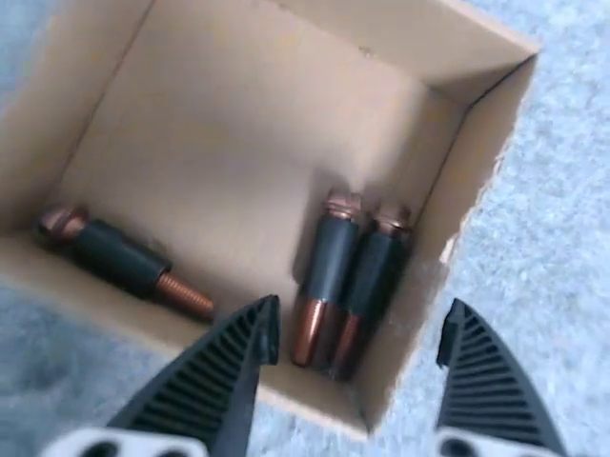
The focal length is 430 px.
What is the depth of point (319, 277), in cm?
17.6
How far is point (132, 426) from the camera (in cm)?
7.6
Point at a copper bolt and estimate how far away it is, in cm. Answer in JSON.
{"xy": [60, 224], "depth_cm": 16.8}
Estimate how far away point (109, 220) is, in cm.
18.4
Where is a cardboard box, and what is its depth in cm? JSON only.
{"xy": [202, 123], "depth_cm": 19.1}
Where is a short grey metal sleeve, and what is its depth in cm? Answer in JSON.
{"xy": [335, 235], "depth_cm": 17.6}
